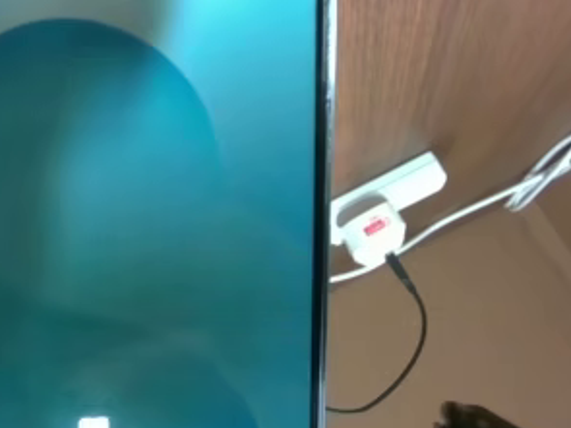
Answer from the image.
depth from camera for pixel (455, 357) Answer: Maybe 0.917 m.
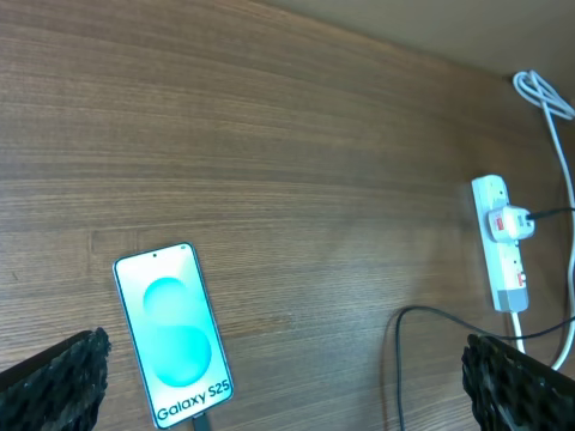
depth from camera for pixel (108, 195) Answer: Maybe 0.340 m.
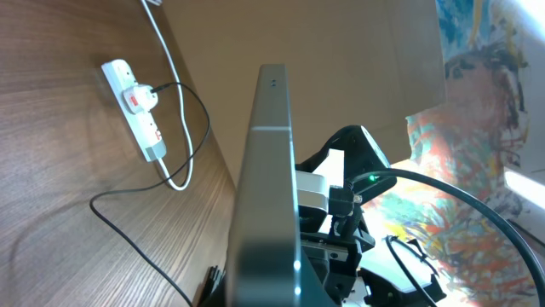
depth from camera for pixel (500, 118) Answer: Maybe 2.526 m.
